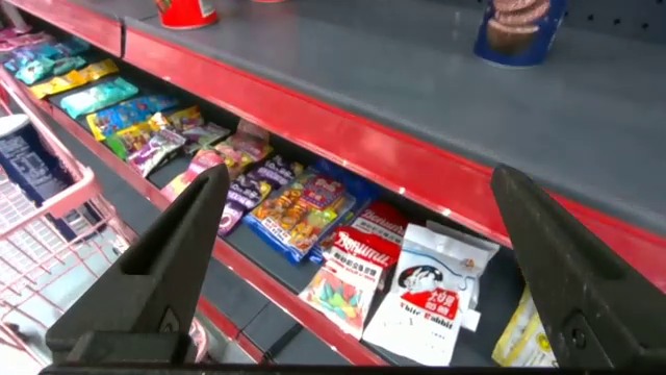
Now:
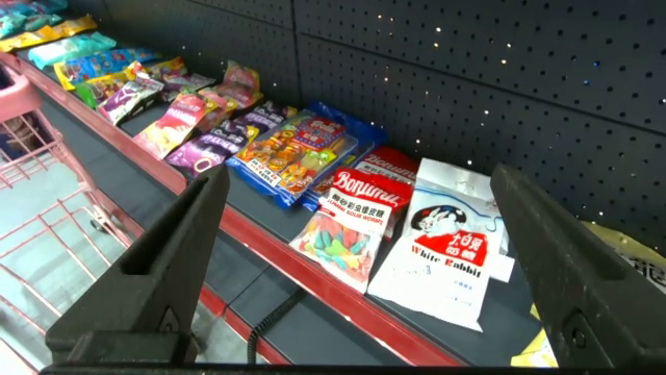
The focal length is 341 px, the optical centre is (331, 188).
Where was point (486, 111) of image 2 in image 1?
hidden
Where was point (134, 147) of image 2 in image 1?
[163, 200]
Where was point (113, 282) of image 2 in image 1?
on the gripper
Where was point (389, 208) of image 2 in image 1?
[380, 268]
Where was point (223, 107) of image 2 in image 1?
[238, 162]
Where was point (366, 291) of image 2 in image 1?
[361, 337]
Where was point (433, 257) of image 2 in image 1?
[415, 311]
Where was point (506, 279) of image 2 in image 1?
[473, 329]
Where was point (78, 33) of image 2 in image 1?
[102, 78]
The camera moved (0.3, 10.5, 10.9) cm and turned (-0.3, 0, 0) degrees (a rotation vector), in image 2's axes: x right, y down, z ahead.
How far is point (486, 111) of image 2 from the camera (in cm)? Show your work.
Same point in image 1: hidden, so can't triangulate
Estimated depth ≈ 51.4 cm
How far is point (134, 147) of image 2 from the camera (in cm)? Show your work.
Same point in image 1: (163, 200)
Lens distortion: small
Corrected for the turn = (163, 200) rotated by (0.3, 0, 0) degrees = (163, 198)
Parallax in y = 198 − 147 = 51 px
Pixels from centre = 198 − 188 = 10 px
Depth = (focal length × move down − pixels from centre × move ahead) ÷ parallax = (341 × 10.5 − 10 × 10.9) ÷ 51 = (3580.5 − 109) ÷ 51 = 3471.5 ÷ 51 = 68.1 cm
